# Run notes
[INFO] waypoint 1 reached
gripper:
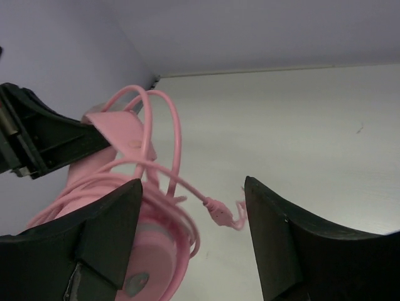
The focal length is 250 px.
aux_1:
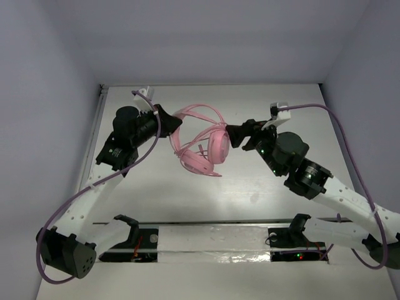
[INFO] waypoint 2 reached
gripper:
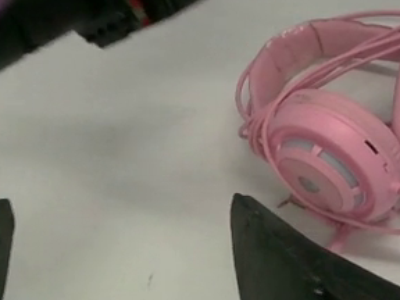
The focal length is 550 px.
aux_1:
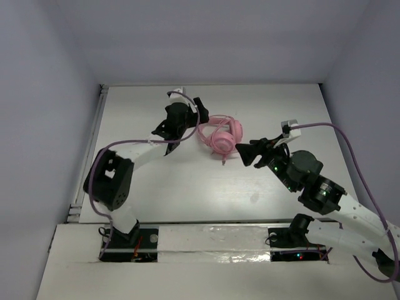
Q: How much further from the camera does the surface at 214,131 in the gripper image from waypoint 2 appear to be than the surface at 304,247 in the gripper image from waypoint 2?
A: 43.5 centimeters
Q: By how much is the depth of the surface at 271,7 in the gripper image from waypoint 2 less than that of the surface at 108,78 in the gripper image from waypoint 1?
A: 19.1 centimeters
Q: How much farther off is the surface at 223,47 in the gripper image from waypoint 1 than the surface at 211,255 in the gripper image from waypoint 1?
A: 24.3 centimeters
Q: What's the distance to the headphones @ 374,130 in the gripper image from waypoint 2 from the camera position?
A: 36.6 centimeters
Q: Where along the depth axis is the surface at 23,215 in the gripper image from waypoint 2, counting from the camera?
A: 57.9 centimeters
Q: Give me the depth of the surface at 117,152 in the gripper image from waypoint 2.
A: 57.6 centimeters
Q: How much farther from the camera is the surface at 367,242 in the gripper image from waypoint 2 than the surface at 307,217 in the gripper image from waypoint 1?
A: 34.7 centimeters
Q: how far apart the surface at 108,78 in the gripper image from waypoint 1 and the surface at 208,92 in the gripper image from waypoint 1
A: 32.7 centimeters
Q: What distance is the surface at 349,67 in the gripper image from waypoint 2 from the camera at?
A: 42.6 centimeters
